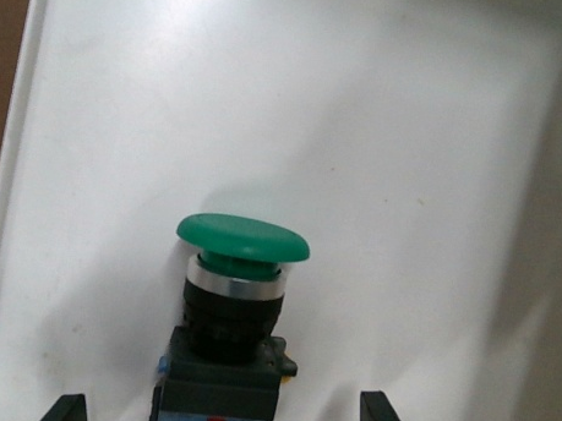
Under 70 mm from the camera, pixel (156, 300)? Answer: no
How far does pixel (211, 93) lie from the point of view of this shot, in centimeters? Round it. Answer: Somewhere near 15 cm.
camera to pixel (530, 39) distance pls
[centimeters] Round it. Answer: Approximately 17 cm.
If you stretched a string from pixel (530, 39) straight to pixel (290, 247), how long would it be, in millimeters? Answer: Straight line: 116 mm.
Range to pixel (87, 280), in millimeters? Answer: Its depth is about 151 mm.
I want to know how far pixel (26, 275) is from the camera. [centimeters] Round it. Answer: It's about 15 cm away.
